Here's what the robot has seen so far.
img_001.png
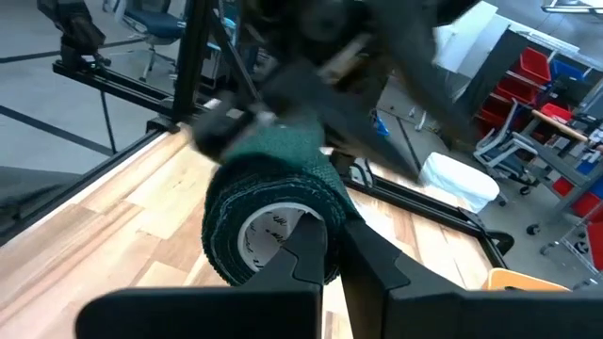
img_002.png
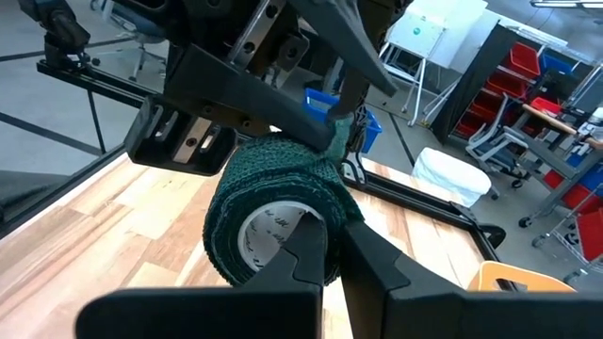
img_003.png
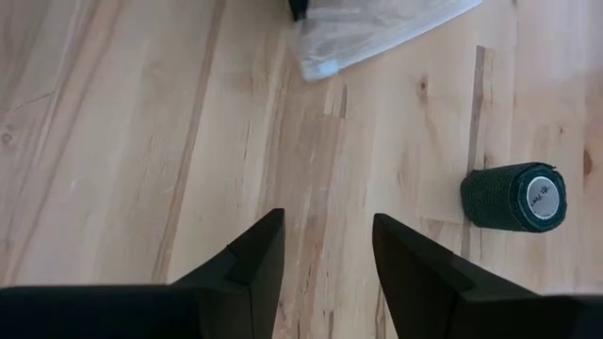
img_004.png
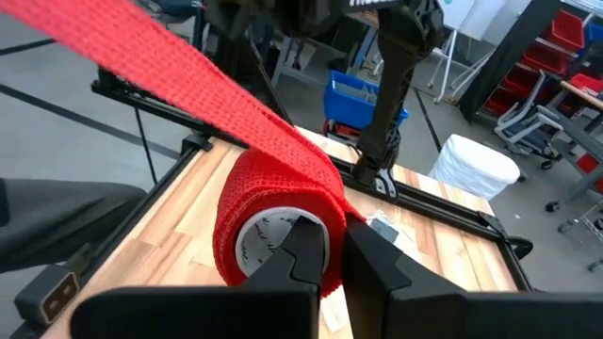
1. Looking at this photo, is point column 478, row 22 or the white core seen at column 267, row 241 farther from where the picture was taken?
point column 478, row 22
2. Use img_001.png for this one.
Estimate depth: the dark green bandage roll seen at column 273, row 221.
10.4 cm
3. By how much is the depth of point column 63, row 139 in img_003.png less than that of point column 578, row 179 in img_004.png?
365.7 cm
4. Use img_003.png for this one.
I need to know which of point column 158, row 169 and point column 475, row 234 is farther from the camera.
point column 475, row 234
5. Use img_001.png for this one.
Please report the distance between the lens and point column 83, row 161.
160.3 cm
